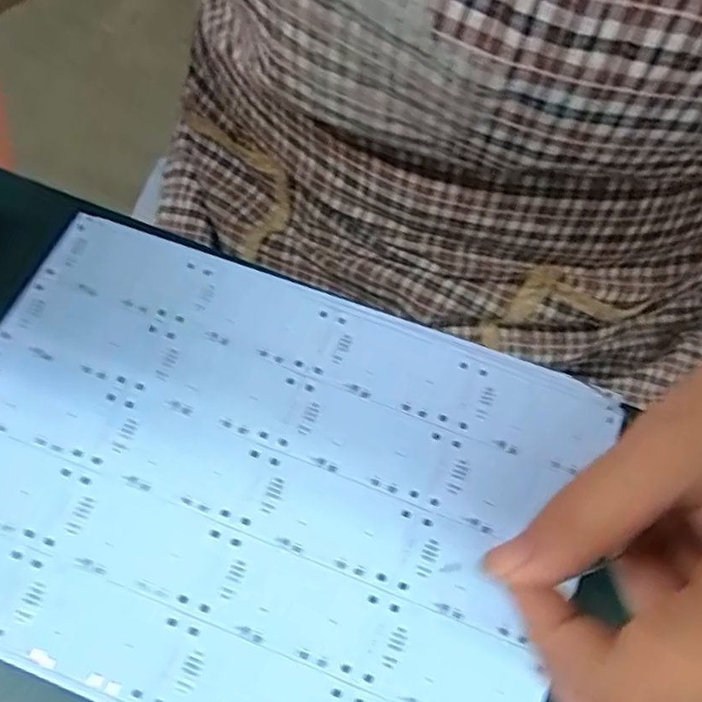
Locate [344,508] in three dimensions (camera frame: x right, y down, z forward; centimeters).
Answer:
(-0.2, 5.8, 23.0)

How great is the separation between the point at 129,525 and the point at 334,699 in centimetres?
9.3

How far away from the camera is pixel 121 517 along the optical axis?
23.0 cm

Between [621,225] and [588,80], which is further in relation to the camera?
[621,225]

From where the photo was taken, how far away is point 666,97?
0.191 m

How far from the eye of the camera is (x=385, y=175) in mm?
291

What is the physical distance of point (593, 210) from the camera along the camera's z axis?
0.923 ft

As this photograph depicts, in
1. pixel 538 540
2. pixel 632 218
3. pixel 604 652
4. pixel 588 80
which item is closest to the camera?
pixel 604 652

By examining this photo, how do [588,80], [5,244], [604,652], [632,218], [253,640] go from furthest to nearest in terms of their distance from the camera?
[5,244]
[632,218]
[253,640]
[588,80]
[604,652]

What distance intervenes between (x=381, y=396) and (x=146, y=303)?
0.103 m

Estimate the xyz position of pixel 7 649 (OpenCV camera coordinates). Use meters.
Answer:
(-0.114, 0.100, 0.211)

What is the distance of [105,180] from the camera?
1199mm

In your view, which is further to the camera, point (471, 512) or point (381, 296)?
point (381, 296)

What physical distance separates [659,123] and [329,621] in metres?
0.190

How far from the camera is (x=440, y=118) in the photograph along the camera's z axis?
0.734ft

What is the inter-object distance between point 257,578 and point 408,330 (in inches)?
4.42

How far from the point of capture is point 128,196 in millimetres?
1235

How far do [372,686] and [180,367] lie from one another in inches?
5.39

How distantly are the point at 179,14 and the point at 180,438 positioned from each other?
46.64 inches

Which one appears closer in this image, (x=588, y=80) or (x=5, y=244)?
(x=588, y=80)

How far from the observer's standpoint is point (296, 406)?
0.814 ft

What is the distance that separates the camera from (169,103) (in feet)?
4.136

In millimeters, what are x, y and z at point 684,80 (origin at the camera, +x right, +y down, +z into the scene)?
(93, -74, 185)
